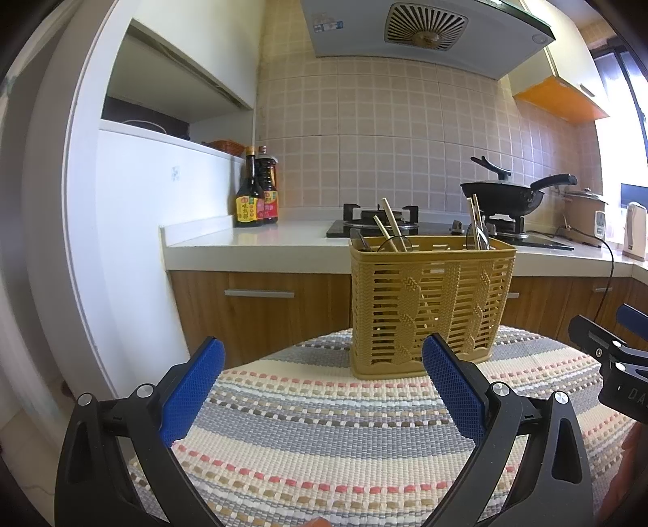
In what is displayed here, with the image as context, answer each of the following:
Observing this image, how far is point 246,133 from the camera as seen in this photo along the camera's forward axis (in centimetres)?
88.8

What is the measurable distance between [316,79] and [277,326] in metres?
0.972

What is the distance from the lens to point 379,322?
0.235 meters

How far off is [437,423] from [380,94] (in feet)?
3.541

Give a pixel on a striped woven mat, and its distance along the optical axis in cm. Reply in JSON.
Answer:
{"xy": [344, 438], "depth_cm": 17.9}

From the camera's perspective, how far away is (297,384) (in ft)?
0.823

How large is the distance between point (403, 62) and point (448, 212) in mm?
702

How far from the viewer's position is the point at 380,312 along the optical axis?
0.232m

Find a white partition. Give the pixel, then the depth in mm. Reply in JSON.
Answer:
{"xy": [122, 243], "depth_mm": 332}

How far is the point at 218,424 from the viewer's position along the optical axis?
0.188m

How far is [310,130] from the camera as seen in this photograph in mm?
893

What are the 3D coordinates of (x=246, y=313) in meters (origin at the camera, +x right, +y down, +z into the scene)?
(-0.156, 0.088, 0.480)

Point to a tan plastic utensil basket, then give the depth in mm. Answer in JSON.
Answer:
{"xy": [431, 300], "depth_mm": 221}

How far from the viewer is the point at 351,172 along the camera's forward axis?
0.926 meters

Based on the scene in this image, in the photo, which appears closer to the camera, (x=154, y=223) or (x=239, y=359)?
(x=154, y=223)

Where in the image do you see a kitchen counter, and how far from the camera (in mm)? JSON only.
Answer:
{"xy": [251, 243], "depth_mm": 442}

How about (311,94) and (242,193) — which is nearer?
(242,193)

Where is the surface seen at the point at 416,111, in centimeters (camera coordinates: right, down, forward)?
(37.8, -65.0, 82.5)

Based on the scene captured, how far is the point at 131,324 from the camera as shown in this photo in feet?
1.154

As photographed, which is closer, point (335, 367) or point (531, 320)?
point (335, 367)

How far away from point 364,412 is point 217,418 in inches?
5.66
